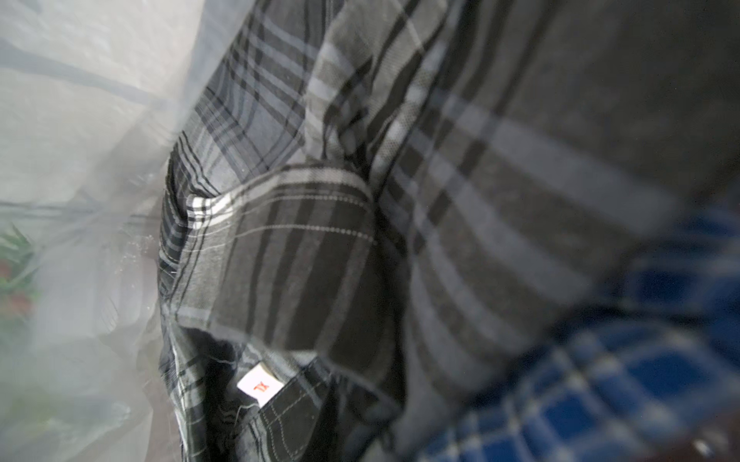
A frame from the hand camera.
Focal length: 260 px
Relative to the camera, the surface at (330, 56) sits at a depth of 76 millimetres.
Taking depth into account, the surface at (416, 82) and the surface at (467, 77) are 14 millimetres apart.
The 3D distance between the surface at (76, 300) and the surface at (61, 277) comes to 30 millimetres.
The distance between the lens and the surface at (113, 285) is 353 millimetres.
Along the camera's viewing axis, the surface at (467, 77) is 62 millimetres out.
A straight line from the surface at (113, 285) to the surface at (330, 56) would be 447 millimetres long.
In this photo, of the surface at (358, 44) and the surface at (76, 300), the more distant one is the surface at (76, 300).
